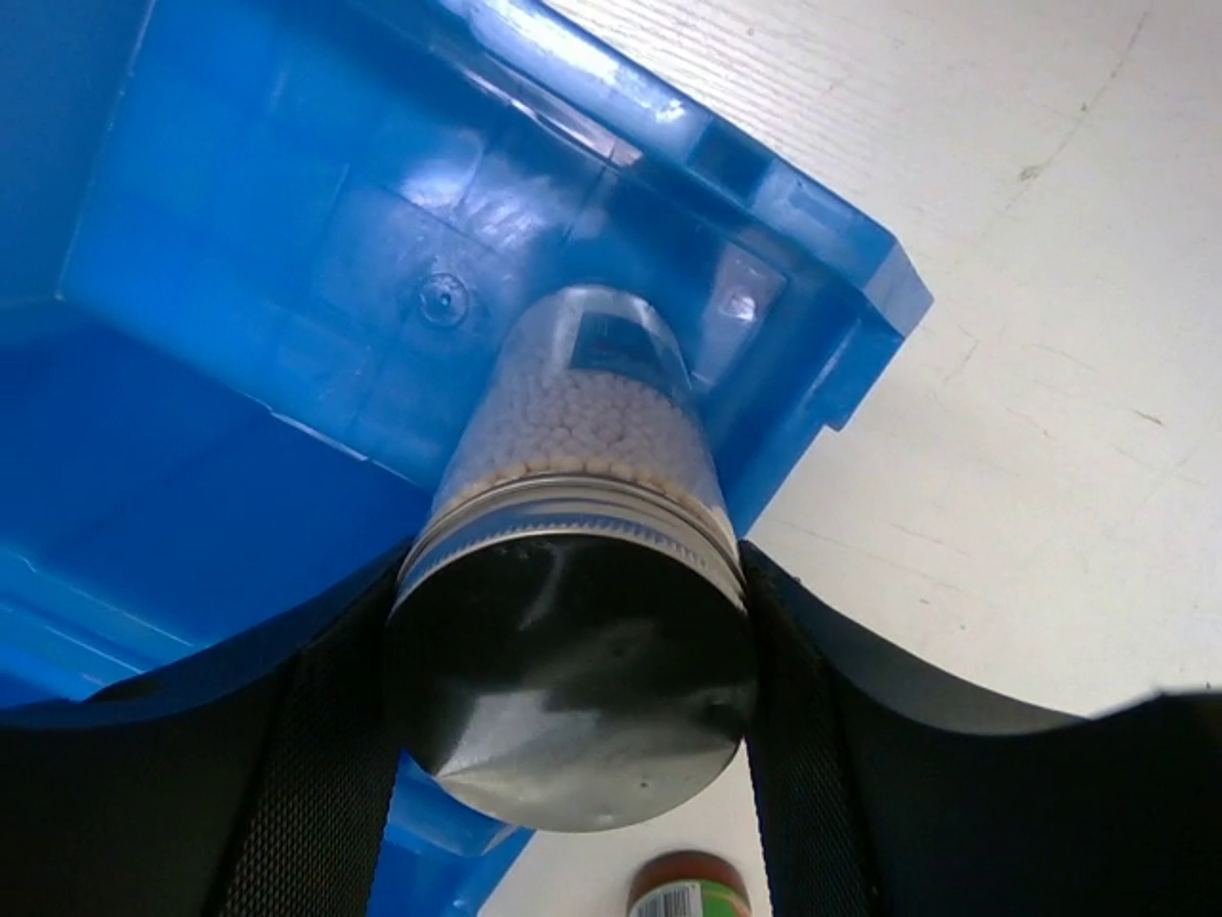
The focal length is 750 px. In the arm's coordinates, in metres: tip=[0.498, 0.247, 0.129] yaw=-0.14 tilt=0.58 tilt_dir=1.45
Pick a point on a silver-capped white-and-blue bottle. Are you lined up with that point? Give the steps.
Silver-capped white-and-blue bottle: pixel (575, 430)
Spot straight below the gripper: (579, 553)
Gap right in the picture ≈ 0.000 m
Gap up in the picture ≈ 0.029 m
Picture right, in the arm's axes = (cos(yaw), sin(yaw)) = (cos(-0.14), sin(-0.14)) = (0.990, -0.140)
Picture up, in the arm's axes = (-sin(yaw), cos(yaw)) = (0.140, 0.990)
Move = gap right × picture right + gap up × picture up = 0.000 × (0.990, -0.140) + 0.029 × (0.140, 0.990) = (0.004, 0.029) m
Target = tip + move = (0.498, 0.247) + (0.004, 0.029) = (0.502, 0.276) m
Distance to move = √(0.004² + 0.029²) = 0.029 m
Lined up (within 0.02 m)? 0.029 ≥ 0.02, so no
